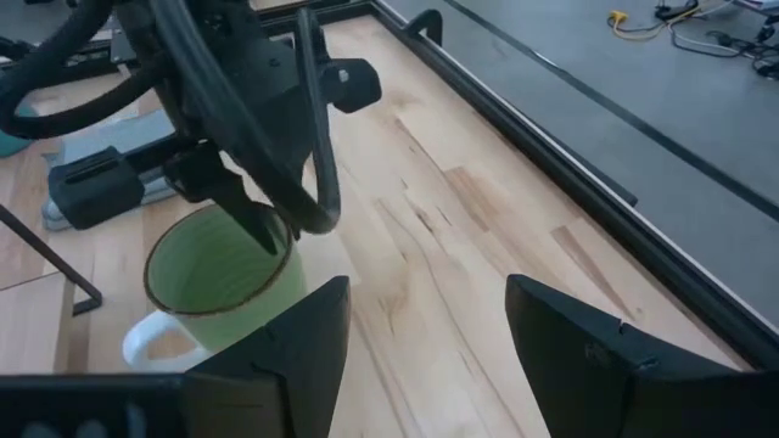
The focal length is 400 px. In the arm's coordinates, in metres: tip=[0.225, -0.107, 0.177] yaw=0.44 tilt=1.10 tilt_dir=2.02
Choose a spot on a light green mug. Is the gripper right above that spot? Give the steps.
Light green mug: at (225, 274)
Where the gripper would land: below the image
Offset right in the image: about -0.126 m
Offset up in the image: about 0.097 m
Image right, in the arm's axes = (cos(yaw), sin(yaw)) = (cos(0.44), sin(0.44)) = (0.905, 0.426)
Image up, in the arm's axes = (-sin(yaw), cos(yaw)) = (-0.426, 0.905)
Move = offset right * image right + offset up * image up = -0.126 * (0.905, 0.426) + 0.097 * (-0.426, 0.905) = (-0.155, 0.034) m
Target = tip + move = (0.225, -0.107) + (-0.155, 0.034) = (0.070, -0.073) m
Distance to move = sqrt((-0.155)^2 + 0.034^2) = 0.159 m
Lined up (within 0.02 m)? 0.159 >= 0.02, so no
